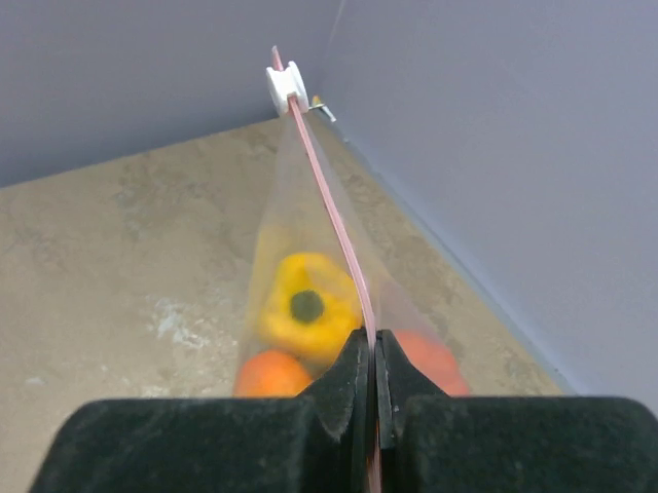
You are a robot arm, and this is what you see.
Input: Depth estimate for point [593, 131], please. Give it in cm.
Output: 43.7cm.
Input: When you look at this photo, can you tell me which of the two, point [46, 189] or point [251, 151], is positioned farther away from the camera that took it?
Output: Point [251, 151].
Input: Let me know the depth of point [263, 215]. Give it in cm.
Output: 57.7cm.
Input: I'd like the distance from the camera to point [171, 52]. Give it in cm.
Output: 54.1cm.
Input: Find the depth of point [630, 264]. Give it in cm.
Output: 45.5cm.
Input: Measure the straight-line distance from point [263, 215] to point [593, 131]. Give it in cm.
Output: 39.1cm.
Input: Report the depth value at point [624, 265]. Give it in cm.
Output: 46.0cm.
